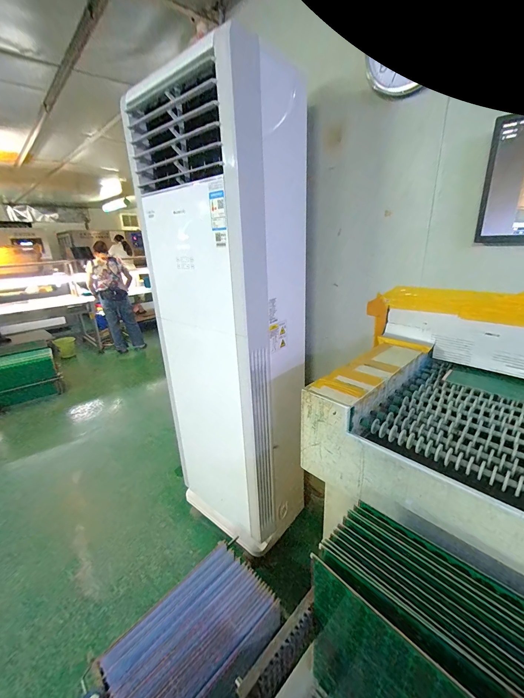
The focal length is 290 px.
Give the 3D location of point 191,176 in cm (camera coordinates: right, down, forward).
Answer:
(-26.1, -64.2, 109.0)

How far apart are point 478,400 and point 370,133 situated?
1056 mm

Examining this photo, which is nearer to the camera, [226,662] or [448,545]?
[448,545]

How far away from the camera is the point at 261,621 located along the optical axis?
3.291ft

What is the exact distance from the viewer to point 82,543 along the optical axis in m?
1.638

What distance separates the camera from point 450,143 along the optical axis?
949mm

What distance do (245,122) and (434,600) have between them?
1239 mm

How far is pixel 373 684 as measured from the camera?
66.4 cm

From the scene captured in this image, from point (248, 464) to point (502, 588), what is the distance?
88.1 centimetres

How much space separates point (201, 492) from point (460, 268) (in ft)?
5.625

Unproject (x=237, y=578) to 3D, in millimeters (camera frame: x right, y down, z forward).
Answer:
(-94, 888, 1134)

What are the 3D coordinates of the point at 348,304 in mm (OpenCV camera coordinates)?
(398, -207, 1349)

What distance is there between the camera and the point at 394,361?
3.282 ft

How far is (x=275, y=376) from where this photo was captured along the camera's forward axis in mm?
1256

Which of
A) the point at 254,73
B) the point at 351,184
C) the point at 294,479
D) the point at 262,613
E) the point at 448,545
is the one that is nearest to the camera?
the point at 448,545

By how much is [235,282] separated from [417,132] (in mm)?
825

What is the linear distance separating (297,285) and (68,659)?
174.1cm

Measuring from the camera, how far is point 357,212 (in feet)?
4.056

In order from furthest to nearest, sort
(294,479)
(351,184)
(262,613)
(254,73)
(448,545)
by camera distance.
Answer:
(294,479) > (351,184) > (262,613) > (254,73) > (448,545)

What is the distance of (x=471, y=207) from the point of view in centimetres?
92.4

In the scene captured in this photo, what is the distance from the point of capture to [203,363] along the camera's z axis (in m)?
1.703

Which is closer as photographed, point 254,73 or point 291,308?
point 254,73

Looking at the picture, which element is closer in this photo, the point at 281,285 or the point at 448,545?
the point at 448,545
